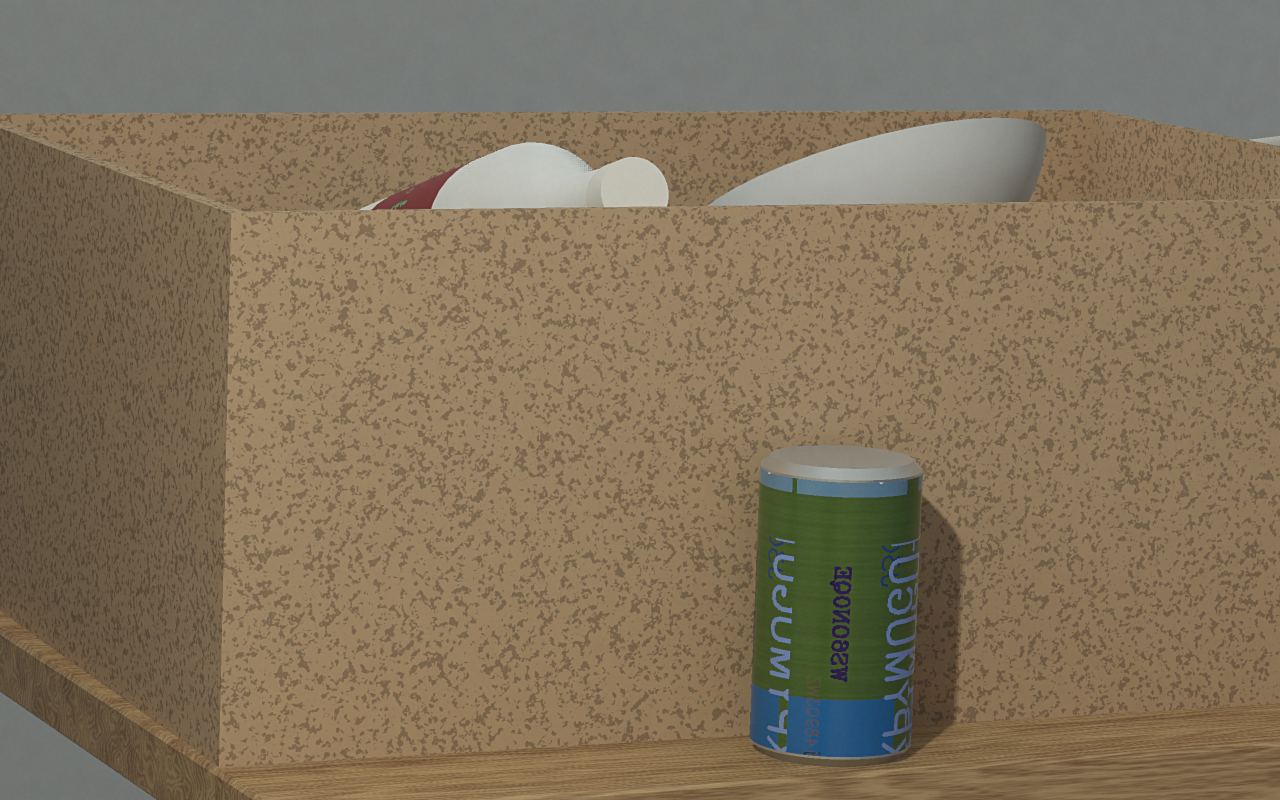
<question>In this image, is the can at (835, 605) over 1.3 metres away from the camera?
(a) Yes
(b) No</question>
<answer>(a)</answer>
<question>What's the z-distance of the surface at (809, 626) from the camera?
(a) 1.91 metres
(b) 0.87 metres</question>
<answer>(a)</answer>
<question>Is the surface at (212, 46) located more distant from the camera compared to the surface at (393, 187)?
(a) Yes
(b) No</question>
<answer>(a)</answer>
